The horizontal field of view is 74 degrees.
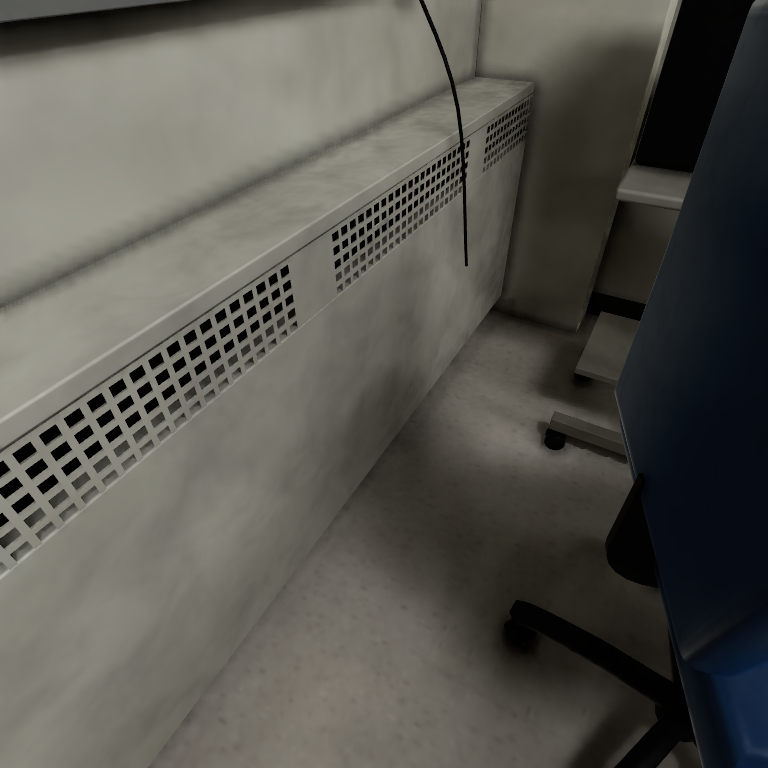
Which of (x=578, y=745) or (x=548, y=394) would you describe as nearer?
(x=578, y=745)

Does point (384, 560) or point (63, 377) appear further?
point (384, 560)

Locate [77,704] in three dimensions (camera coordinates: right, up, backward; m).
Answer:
(-0.419, -0.438, -0.689)

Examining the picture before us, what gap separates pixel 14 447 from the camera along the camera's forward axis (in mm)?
498

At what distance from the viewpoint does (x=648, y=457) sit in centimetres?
53.4

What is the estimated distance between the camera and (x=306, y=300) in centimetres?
85.6

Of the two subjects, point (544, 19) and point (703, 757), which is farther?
point (544, 19)

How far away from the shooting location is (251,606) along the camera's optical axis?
3.403ft

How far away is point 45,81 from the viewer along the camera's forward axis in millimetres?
594

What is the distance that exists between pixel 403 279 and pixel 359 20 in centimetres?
53.8

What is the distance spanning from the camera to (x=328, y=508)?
1.221 meters

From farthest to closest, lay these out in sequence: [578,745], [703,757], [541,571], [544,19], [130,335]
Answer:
[544,19], [541,571], [578,745], [130,335], [703,757]

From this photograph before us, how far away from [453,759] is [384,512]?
570mm

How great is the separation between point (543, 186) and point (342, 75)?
3.017 ft

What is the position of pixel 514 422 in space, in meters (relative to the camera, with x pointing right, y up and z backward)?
(0.422, -0.124, -1.628)

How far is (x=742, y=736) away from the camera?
43.3 cm

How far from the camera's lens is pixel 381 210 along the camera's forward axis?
0.980 m

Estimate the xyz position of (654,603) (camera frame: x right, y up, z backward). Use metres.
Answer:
(0.634, -0.514, -1.180)

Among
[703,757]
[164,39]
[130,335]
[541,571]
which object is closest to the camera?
[703,757]

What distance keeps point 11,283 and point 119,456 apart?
259 millimetres

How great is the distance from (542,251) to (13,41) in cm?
164.6

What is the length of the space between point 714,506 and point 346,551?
1022 millimetres

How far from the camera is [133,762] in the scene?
0.848 metres
